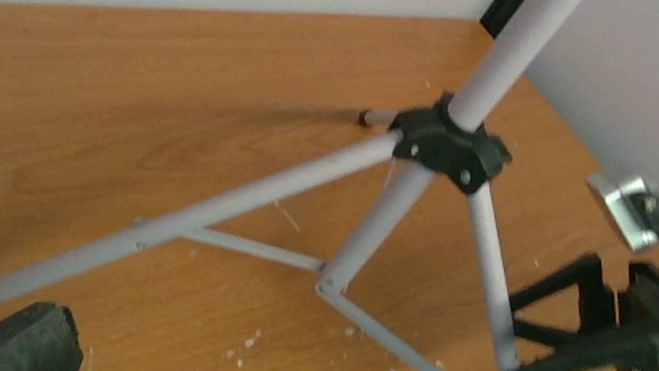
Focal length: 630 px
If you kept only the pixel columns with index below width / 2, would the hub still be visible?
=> no
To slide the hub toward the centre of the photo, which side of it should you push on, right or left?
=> right
